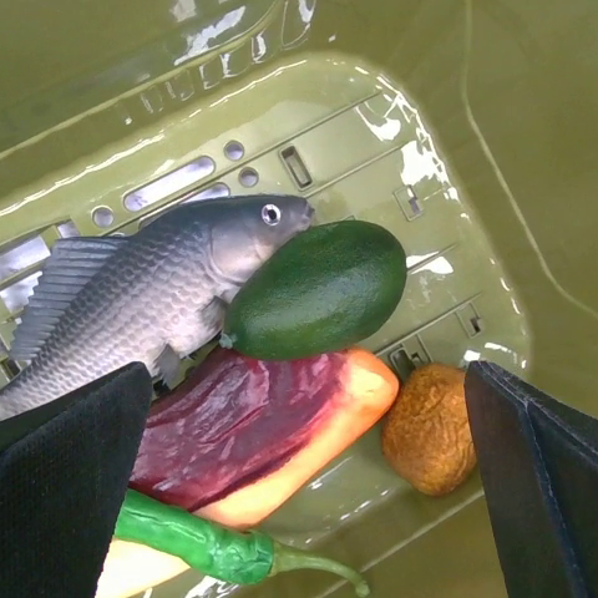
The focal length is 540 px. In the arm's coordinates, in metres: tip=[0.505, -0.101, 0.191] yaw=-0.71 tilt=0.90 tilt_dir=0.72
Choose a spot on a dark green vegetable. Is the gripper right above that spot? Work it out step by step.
Dark green vegetable: pixel (238, 557)
Where the gripper would land: (280, 351)
Gap right in the picture ≈ -0.018 m
Gap up in the picture ≈ -0.091 m
Picture right, in the arm's axes = (cos(yaw), sin(yaw)) = (cos(-0.71), sin(-0.71)) = (0.758, -0.652)
Picture up, in the arm's axes = (-sin(yaw), cos(yaw)) = (0.652, 0.758)
Move = gap right × picture right + gap up × picture up = -0.018 × (0.758, -0.652) + (-0.091) × (0.652, 0.758) = (-0.073, -0.057) m
Target = tip + move = (0.505, -0.101) + (-0.073, -0.057) = (0.432, -0.158) m
Distance to move = √((-0.073)² + (-0.057)²) = 0.093 m
Lined up (within 0.02 m)? 0.093 ≥ 0.02, so no
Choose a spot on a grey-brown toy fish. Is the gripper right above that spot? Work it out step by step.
Grey-brown toy fish: pixel (132, 295)
Where the gripper would land: (280, 351)
Gap right in the picture ≈ -0.065 m
Gap up in the picture ≈ 0.025 m
Picture right, in the arm's axes = (cos(yaw), sin(yaw)) = (cos(-0.71), sin(-0.71)) = (0.758, -0.652)
Picture up, in the arm's axes = (-sin(yaw), cos(yaw)) = (0.652, 0.758)
Move = gap right × picture right + gap up × picture up = -0.065 × (0.758, -0.652) + 0.025 × (0.652, 0.758) = (-0.033, 0.061) m
Target = tip + move = (0.505, -0.101) + (-0.033, 0.061) = (0.472, -0.040) m
Distance to move = √((-0.033)² + 0.061²) = 0.069 m
Lined up (within 0.02 m)? 0.069 ≥ 0.02, so no
